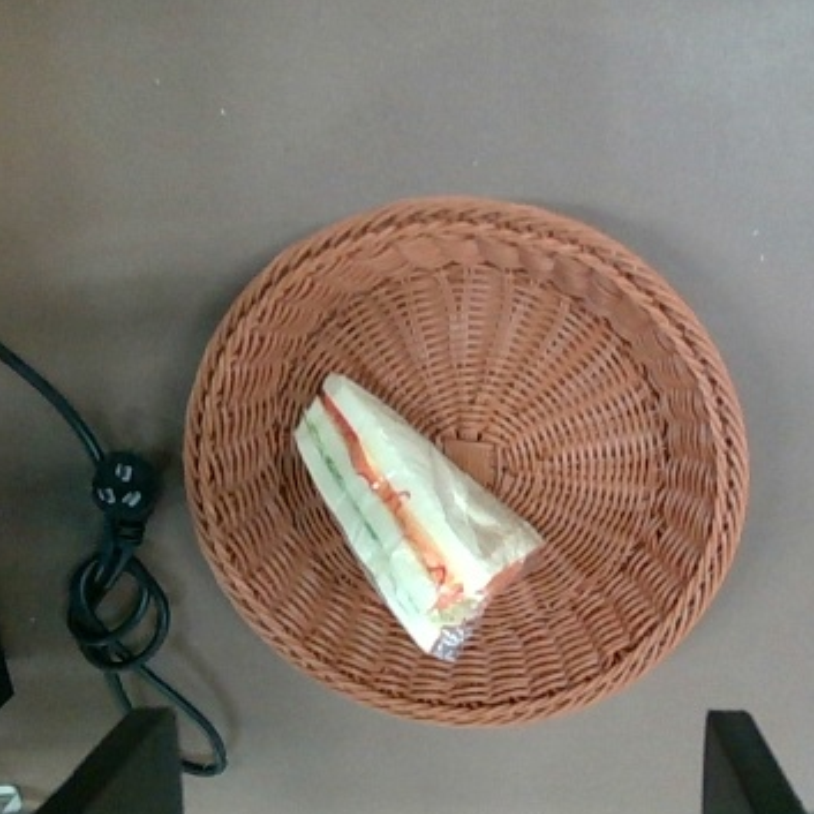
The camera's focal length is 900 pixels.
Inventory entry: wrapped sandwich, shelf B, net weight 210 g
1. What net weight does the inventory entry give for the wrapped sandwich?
The entry gives a net weight of 210 g.
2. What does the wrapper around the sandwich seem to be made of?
Clear plastic
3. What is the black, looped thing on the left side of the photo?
It is an electrical cord with a plug or socket connector on it.
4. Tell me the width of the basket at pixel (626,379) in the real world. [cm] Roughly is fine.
29
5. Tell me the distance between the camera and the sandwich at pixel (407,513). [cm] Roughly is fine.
43
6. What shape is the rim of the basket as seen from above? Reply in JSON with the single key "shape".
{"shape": "round"}
